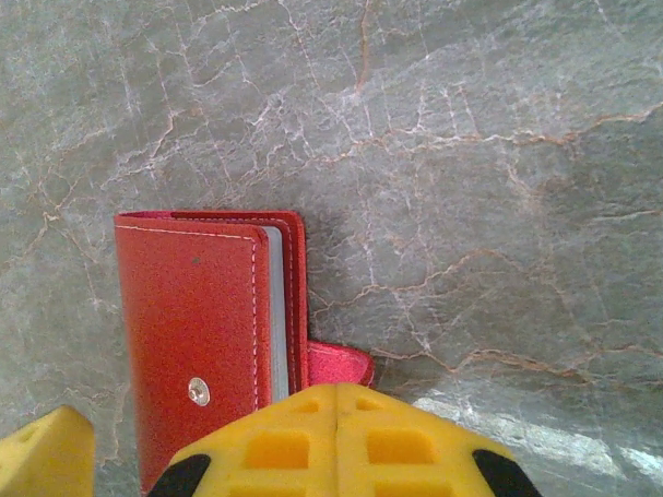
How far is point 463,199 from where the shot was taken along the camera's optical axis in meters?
0.11

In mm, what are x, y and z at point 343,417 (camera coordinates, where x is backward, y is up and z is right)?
(-74, -29, 2)

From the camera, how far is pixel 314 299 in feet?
0.44

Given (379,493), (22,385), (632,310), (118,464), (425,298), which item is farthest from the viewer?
(22,385)

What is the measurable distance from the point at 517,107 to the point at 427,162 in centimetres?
2.4

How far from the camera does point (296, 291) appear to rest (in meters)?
0.13

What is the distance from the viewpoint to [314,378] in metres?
0.13

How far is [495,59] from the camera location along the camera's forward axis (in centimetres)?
9.7

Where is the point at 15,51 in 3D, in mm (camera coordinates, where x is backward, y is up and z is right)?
(-205, 95, -153)

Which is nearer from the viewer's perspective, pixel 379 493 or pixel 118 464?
pixel 379 493

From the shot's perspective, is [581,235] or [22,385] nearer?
[581,235]

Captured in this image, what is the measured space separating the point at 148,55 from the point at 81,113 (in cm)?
5.0

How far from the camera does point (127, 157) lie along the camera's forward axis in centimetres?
17.3

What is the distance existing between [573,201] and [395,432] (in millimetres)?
64

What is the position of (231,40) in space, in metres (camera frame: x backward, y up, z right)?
(-0.136, 0.067, -0.032)

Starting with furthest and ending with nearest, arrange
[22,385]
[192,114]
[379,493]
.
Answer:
[22,385] > [192,114] > [379,493]

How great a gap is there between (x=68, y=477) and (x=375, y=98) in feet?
0.45

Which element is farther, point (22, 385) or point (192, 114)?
point (22, 385)

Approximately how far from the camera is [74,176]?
194 millimetres

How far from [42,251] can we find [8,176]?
0.05m

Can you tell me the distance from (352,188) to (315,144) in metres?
0.02

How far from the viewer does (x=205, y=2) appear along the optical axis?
0.458 ft

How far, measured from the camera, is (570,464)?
0.10m
